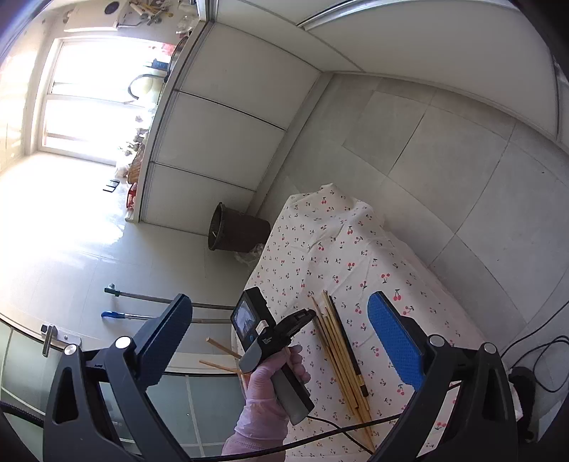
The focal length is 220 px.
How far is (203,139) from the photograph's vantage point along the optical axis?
1.006m

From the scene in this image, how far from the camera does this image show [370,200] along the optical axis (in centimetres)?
67.4

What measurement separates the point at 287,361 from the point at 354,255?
20.8 cm

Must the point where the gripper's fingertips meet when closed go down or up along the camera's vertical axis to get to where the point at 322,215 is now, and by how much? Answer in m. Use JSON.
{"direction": "up", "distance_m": 0.082}

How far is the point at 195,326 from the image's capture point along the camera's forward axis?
0.851 m

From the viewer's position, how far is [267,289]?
1.899ft

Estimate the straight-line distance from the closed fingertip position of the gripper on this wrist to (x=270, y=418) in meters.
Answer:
0.225

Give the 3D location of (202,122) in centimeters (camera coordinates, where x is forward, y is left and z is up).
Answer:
(94.8, 38.9, 56.2)

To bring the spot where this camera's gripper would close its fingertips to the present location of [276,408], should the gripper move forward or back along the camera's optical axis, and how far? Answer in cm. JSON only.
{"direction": "forward", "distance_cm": 9.8}

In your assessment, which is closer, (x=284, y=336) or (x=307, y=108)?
(x=284, y=336)

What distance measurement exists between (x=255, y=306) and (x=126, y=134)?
179.3 cm

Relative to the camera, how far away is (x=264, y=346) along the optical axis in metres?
0.260

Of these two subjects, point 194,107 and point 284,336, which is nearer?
point 284,336

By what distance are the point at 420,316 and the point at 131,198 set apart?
1486 mm

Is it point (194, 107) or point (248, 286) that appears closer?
point (248, 286)

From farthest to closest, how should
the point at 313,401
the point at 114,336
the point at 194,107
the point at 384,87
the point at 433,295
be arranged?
the point at 194,107
the point at 384,87
the point at 114,336
the point at 313,401
the point at 433,295

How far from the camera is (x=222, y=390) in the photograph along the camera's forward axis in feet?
1.952

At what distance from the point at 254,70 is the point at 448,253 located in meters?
1.090

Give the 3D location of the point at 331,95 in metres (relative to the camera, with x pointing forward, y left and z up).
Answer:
(0.968, -0.268, 0.737)

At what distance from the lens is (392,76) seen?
567 mm

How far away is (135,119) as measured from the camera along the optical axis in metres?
1.220

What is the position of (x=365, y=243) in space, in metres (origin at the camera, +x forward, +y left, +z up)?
(0.353, -0.144, -0.014)

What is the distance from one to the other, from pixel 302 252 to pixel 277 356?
24.9cm

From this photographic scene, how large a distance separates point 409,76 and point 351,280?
65.0cm

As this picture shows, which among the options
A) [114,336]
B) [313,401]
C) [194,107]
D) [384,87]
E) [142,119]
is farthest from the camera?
[142,119]

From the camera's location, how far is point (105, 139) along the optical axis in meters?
1.265

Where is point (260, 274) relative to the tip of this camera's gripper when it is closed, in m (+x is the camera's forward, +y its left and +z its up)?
(0.505, 0.060, -0.079)
